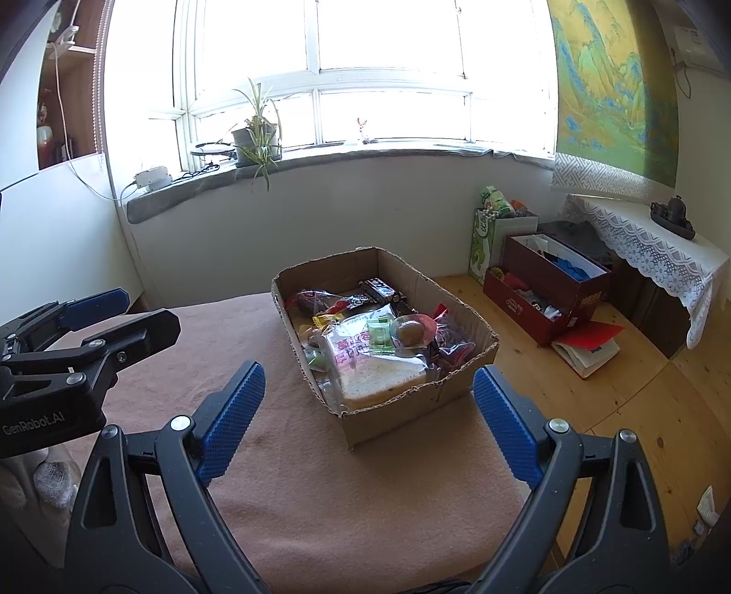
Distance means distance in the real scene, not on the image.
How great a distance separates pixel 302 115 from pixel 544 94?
163.1 cm

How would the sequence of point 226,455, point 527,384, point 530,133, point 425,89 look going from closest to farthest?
point 226,455
point 527,384
point 425,89
point 530,133

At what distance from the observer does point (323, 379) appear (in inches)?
11.30

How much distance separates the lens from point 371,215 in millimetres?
819

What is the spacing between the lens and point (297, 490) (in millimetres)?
183

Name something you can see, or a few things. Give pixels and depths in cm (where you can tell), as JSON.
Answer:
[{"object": "fuzzy pinkish-brown cloth", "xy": [366, 503], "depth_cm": 17.3}, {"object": "round brown snack", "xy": [409, 329], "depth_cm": 27.0}, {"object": "shallow cardboard box", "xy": [462, 366]}]

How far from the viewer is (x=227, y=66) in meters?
1.031

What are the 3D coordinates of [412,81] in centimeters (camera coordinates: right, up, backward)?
(24.6, 113.7, -123.6)

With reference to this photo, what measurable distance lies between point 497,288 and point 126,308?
0.856 meters

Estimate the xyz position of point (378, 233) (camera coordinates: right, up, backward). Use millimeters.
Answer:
(33, 165, -852)

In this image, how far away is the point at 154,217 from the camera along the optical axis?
26.40 inches

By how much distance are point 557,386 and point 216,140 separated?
1704 millimetres

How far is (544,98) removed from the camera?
4.358 feet

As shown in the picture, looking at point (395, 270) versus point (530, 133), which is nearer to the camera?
point (395, 270)

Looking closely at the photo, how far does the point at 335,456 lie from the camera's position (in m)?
0.213

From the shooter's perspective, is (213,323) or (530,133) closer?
(213,323)

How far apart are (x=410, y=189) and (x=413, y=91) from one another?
945mm

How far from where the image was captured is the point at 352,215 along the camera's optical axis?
2.651 ft
